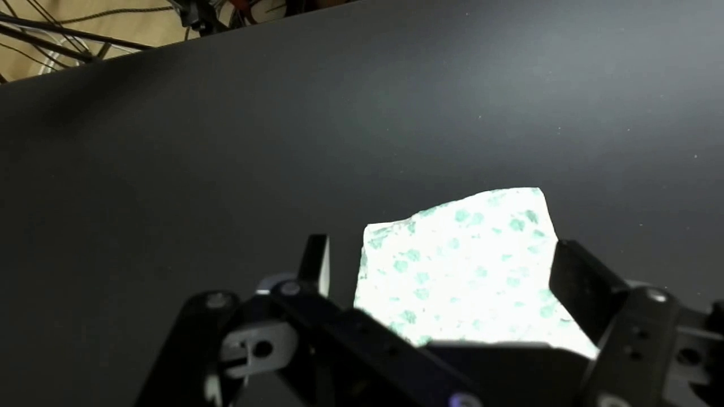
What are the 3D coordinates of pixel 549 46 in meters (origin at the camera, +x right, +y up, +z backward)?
(0.163, 0.140, -0.366)

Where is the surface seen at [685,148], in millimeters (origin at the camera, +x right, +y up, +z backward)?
(270, 48, -350)

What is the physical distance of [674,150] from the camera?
13.82 inches

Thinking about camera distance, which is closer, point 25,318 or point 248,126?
point 248,126

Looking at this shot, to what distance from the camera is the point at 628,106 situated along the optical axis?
0.36 meters

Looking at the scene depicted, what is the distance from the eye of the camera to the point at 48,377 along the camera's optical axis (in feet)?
1.57

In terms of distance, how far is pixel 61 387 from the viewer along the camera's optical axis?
477mm

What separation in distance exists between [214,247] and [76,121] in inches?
8.34

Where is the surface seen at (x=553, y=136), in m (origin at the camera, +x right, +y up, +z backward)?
(0.167, 0.061, -0.368)

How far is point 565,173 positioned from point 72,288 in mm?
531

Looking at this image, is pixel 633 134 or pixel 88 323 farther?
pixel 88 323

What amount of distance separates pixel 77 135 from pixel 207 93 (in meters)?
0.16

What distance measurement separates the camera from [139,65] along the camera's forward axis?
44.0 cm

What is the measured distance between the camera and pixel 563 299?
0.15 meters

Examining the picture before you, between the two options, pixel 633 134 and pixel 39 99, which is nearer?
pixel 633 134

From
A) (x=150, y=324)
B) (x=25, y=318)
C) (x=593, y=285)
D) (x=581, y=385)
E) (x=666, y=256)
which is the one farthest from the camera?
(x=25, y=318)

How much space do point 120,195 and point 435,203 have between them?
13.26 inches

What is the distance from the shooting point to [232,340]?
0.332ft

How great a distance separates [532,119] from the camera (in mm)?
370

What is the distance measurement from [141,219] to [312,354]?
41.7 centimetres

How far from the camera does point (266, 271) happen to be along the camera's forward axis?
0.42m

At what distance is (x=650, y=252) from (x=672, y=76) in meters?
0.15

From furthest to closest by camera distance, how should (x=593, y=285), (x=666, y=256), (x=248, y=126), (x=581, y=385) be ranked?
1. (x=248, y=126)
2. (x=666, y=256)
3. (x=593, y=285)
4. (x=581, y=385)
